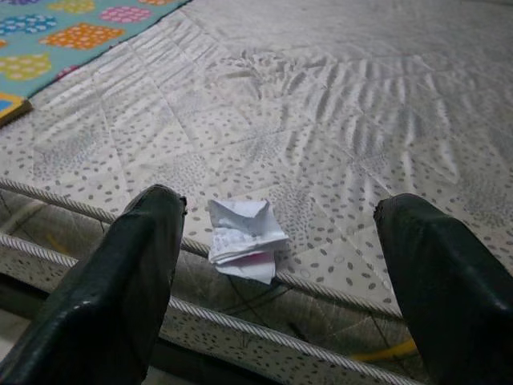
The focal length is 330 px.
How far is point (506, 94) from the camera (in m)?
0.62
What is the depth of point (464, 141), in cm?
49.4
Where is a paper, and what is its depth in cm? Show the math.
Pixel: (248, 234)
Edges: (247, 277), (248, 201)
Apparent size = sqrt((248 - 247)^2 + (277 - 201)^2) = 76 px
Real size ≈ 7.5 cm
Distance = focal length * real size / apparent size = 330 * 7.5 / 76 = 32.6 cm
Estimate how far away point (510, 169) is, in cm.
45.0
